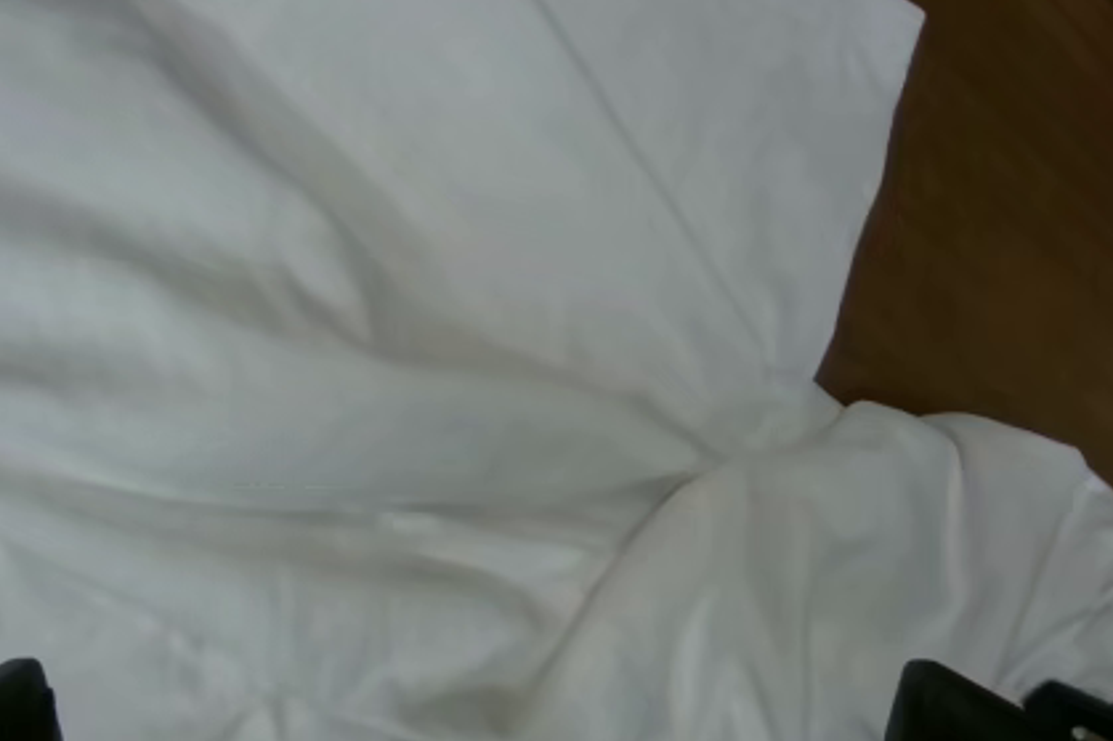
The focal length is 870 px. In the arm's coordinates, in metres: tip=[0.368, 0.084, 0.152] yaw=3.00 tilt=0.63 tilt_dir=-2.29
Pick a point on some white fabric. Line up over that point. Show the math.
White fabric: pixel (240, 261)
Spot straight below the gripper: (266, 544)
Error right in the image ≈ -0.012 m
Error up in the image ≈ 0.077 m
Image right, in the arm's axes = (cos(yaw), sin(yaw)) = (cos(3.00), sin(3.00)) = (-0.990, 0.141)
Image up, in the arm's axes = (-sin(yaw), cos(yaw)) = (-0.141, -0.990)
Move = error right · image right + error up · image up = -0.012 · (-0.990, 0.141) + 0.077 · (-0.141, -0.990) = (0.001, -0.078) m
Goal = tip + move = (0.368, 0.084) + (0.001, -0.078) = (0.369, 0.006) m
Length of the move = √(0.001² + (-0.078)²) = 0.078 m
Lined up already (within 0.02 m)? 0.078 ≥ 0.02, so no
